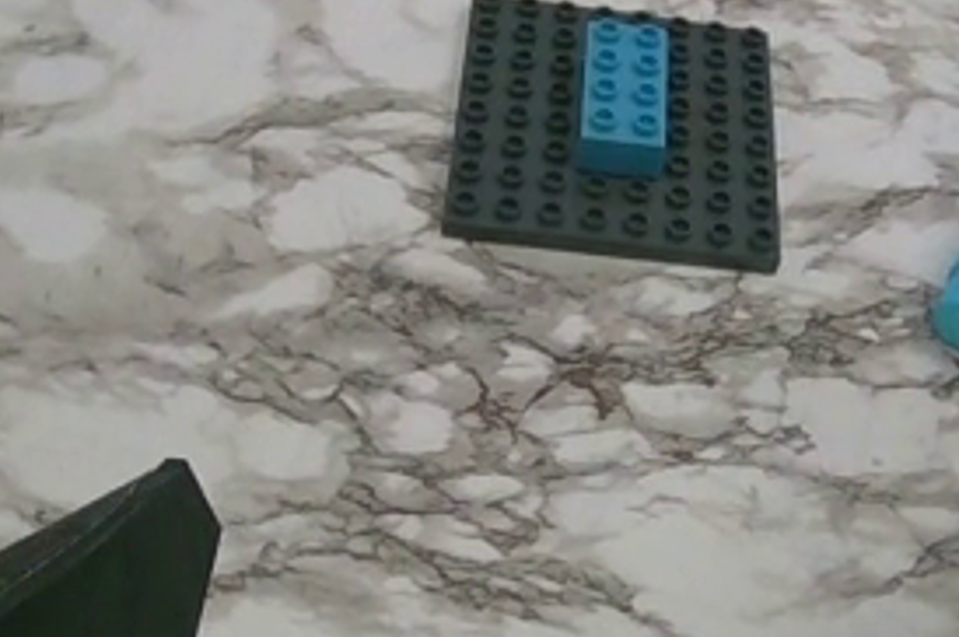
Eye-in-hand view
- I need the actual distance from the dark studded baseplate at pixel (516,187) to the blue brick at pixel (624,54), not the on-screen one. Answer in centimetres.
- About 7.1 cm.
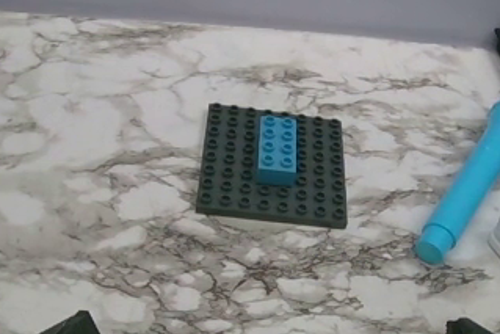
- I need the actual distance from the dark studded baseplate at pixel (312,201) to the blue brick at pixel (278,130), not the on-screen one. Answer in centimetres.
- About 7.1 cm.
